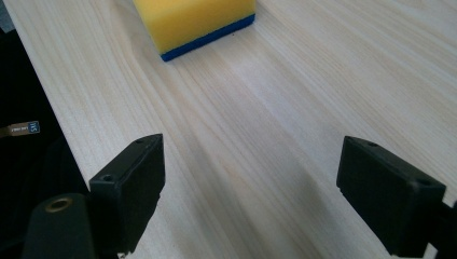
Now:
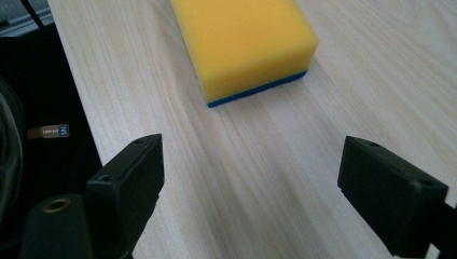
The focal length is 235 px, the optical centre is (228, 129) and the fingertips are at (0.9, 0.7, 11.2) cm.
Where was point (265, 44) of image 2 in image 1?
out of view
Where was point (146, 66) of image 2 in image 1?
[100, 35]
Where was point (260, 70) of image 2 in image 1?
[204, 11]
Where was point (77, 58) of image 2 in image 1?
[31, 37]
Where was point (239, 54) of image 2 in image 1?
out of view
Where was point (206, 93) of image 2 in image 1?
[156, 41]
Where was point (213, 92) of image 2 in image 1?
[163, 39]
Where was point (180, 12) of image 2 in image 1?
out of view
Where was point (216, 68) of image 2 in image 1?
[158, 9]
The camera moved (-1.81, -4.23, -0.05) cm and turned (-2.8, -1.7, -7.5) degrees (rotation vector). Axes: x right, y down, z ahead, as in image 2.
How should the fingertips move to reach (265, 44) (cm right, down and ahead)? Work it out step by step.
Same point in image 1: out of view, so can't triangulate
Depth by eye ≈ 12.7 cm
Right of the camera = (x − centre x) × depth / focal length = (265 − 228) × 12.7 / 235 = 2.0 cm
Down from the camera = (y − centre y) × depth / focal length = (44 − 129) × 12.7 / 235 = -4.6 cm
Offset = (right, down, depth) − fingertips = (2.0, -4.6, 12.7) − (0.9, 0.7, 11.2) = (1.1, -5.3, 1.5) cm
Between the fingers? no
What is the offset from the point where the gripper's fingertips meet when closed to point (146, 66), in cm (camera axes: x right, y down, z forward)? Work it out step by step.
Same point in image 1: (100, 35)
Lens distortion: small
Without the rotation = (100, 35) rotated by (2.8, 1.7, 7.5) degrees = (120, 7)
Parallax in y = 7 − 66 = -59 px
Pixels from centre = 7 − 129 = -122 px
Depth = (focal length × move down − pixels from centre × move ahead) / parallax = (235 × (-4.23) − (-122) × (-0.05)) / (-59) = (-994.05 − 6.1) / (-59) = -1000.15 / (-59) = 17.0 cm
Right of the camera = (x − centre x) × depth / focal length = (146 − 228) × 17.0 / 235 = -5.9 cm
Down from the camera = (y − centre y) × depth / focal length = (66 − 129) × 17.0 / 235 = -4.6 cm
Offset = (right, down, depth) − fingertips = (-5.9, -4.6, 17.0) − (0.9, 0.7, 11.2) = (-6.8, -5.3, 5.8) cm
Between the fingers? no
